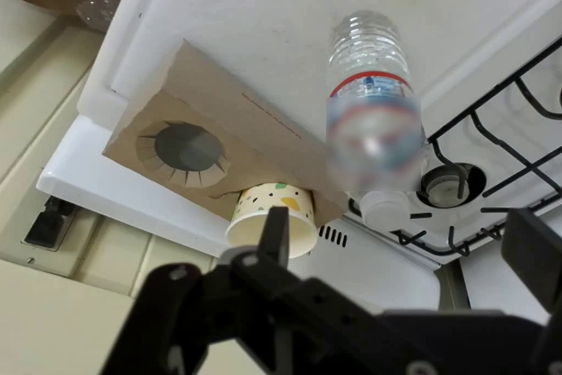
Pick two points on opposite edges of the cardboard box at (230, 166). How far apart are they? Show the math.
True span: about 12.3 cm
Opposite edges: (203, 206), (272, 106)
Span in pixels = sqrt((272 - 203)^2 + (206 - 106)^2) = 121 px
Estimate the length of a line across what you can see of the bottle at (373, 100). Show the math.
True span: about 5.9 cm
Opposite edges: (329, 100), (416, 100)
Span in pixels = 416 - 329 = 87 px
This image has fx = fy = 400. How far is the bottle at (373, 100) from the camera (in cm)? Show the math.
Distance = focal length * true span / span in pixels = 400 * 5.9 / 87 = 27.1 cm
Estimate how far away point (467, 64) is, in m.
0.376
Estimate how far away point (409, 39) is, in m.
0.357
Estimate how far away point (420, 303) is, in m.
0.664
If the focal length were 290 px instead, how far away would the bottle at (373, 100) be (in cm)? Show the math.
Distance = focal length * true span / span in pixels = 290 * 5.9 / 87 = 19.7 cm
